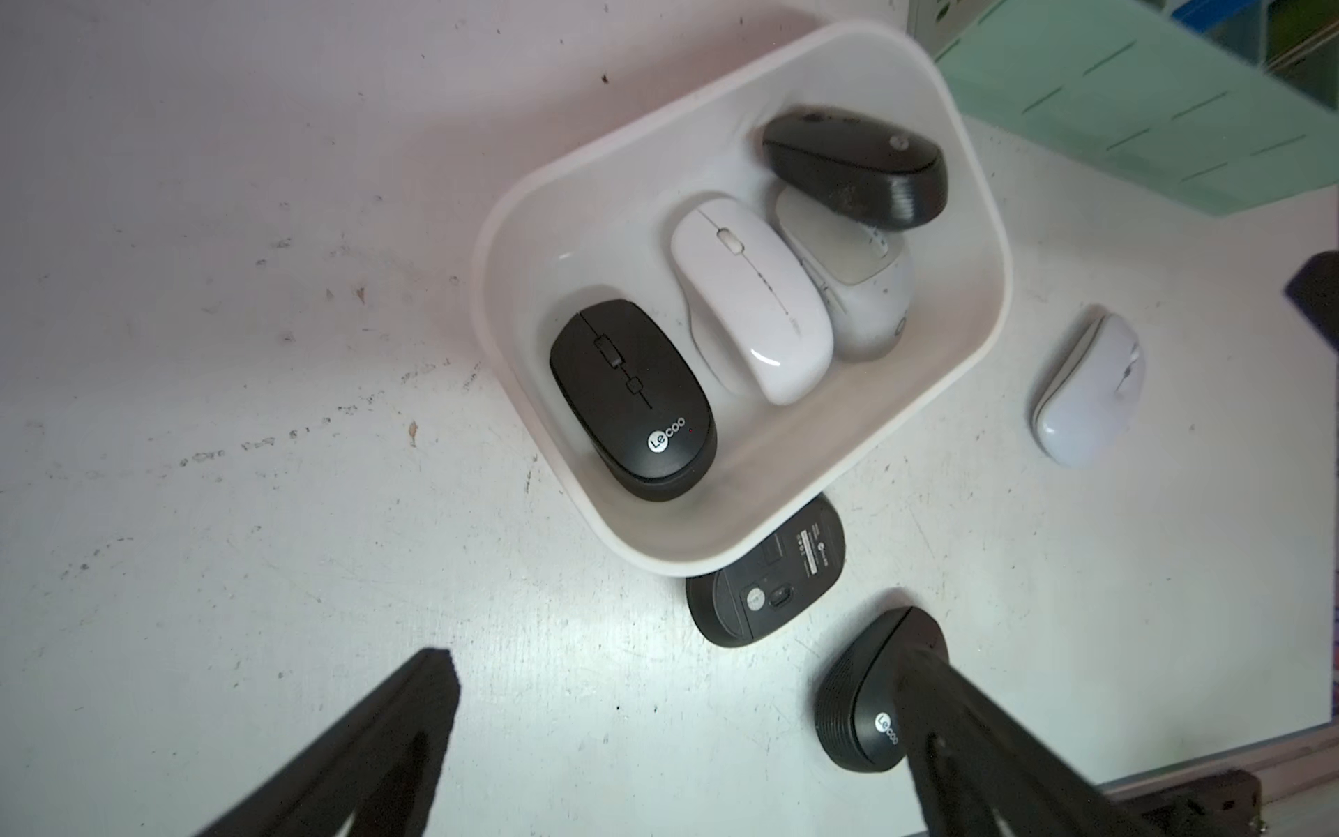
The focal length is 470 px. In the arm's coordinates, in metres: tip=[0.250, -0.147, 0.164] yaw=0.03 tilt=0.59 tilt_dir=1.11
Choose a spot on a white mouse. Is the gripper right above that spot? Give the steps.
White mouse: pixel (755, 306)
Where the gripper would land: (582, 531)
Gap right in the image ≈ 0.080 m
Gap up in the image ≈ 0.106 m
Image right, in the arm's axes = (cos(yaw), sin(yaw)) = (cos(0.03), sin(0.03)) = (1.000, 0.030)
Image up, in the arm's axes = (-sin(yaw), cos(yaw)) = (-0.030, 1.000)
Move = gap right × image right + gap up × image up = 0.080 × (1.000, 0.030) + 0.106 × (-0.030, 1.000) = (0.077, 0.108) m
Goal = tip + move = (0.250, -0.147) + (0.077, 0.108) = (0.327, -0.039) m
Distance to move = √(0.077² + 0.108²) = 0.133 m
Lined up (within 0.02 m)? 0.133 ≥ 0.02, so no
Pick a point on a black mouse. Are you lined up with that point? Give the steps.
Black mouse: pixel (625, 379)
Where the gripper would land: (582, 531)
Gap right in the image ≈ 0.015 m
Gap up in the image ≈ 0.071 m
Image right, in the arm's axes = (cos(yaw), sin(yaw)) = (cos(0.03), sin(0.03)) = (1.000, 0.030)
Image up, in the arm's axes = (-sin(yaw), cos(yaw)) = (-0.030, 1.000)
Move = gap right × image right + gap up × image up = 0.015 × (1.000, 0.030) + 0.071 × (-0.030, 1.000) = (0.013, 0.071) m
Goal = tip + move = (0.250, -0.147) + (0.013, 0.071) = (0.263, -0.076) m
Distance to move = √(0.013² + 0.071²) = 0.072 m
Lined up (within 0.02 m)? 0.072 ≥ 0.02, so no
